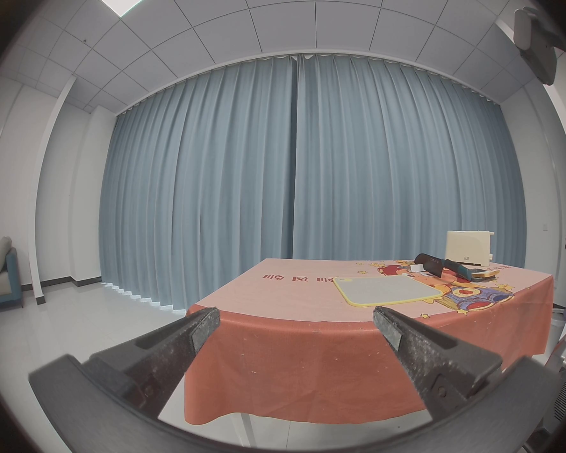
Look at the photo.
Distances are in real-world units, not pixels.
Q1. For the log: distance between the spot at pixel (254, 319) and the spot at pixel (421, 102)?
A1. 222.0 centimeters.

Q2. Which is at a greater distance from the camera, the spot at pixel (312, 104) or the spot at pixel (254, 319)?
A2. The spot at pixel (312, 104).

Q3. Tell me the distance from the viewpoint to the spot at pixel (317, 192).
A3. 128.1 centimeters.

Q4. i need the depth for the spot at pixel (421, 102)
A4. 111.2 centimeters.

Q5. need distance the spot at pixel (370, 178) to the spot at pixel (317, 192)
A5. 45.0 centimeters.

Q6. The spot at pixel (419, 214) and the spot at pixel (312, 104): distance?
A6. 136.4 centimeters.

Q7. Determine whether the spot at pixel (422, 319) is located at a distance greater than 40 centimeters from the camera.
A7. Nope.

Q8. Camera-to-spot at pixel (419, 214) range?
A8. 112.6 centimeters.

